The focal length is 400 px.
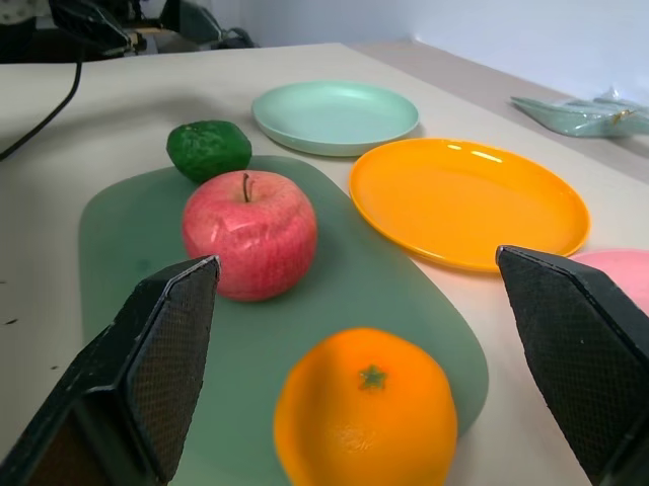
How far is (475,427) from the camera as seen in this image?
19.4cm

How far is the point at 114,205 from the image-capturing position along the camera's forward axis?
331mm

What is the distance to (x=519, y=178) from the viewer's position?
382mm

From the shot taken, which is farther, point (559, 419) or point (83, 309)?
point (83, 309)

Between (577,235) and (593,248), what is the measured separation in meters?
0.020

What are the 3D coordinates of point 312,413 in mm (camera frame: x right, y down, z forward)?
(-2, 64, 147)

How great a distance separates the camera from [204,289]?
0.088m

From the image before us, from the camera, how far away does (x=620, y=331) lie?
0.062 m

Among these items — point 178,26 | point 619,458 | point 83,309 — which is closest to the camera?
point 619,458

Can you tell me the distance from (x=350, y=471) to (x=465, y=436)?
81 mm

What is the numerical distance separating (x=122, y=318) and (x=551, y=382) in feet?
0.264

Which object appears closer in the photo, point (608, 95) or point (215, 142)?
point (215, 142)

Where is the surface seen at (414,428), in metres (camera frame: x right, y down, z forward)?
(0.034, 0.068, 0.143)

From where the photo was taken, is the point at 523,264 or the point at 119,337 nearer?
the point at 119,337

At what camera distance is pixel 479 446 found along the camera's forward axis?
0.186 meters

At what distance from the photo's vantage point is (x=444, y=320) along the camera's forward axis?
0.814 ft

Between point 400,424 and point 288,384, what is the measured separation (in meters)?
0.048

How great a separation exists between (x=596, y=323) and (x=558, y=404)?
2.1cm

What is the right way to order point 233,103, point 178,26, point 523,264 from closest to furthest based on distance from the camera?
point 523,264 → point 178,26 → point 233,103

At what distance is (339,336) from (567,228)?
0.795 feet

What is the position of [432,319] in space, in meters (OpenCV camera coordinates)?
(0.070, 0.049, 0.248)

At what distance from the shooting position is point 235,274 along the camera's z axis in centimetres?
21.8

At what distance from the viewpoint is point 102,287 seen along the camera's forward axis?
0.847 ft
